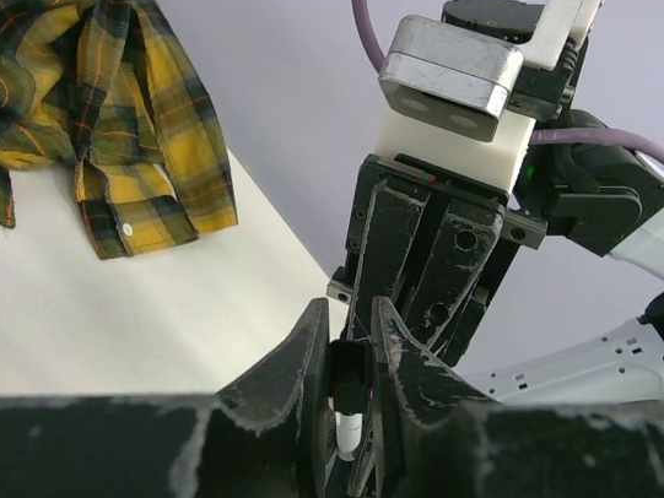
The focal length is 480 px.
Relative to the camera, is the black cap located at (347, 382) nearer than the spot at (95, 106)?
a) No
b) Yes
b

Relative to the camera, is the spot at (14, 239) nearer than the spot at (599, 266)?
a) Yes
b) No
a

Relative to the camera, is the spot at (60, 271) nearer than the spot at (287, 412)?
a) No
b) Yes
a

What's the range from the camera to the spot at (32, 201)?
a) 0.756 metres
b) 0.399 metres
c) 1.431 metres
b

How far off is the spot at (112, 391) from whoever took this picture?
a) 0.367 metres
b) 0.224 metres
a

Estimate how far the spot at (60, 271) lies from the black cap located at (347, 382) in the physical scene.
a) 0.650 metres
b) 0.341 metres
b

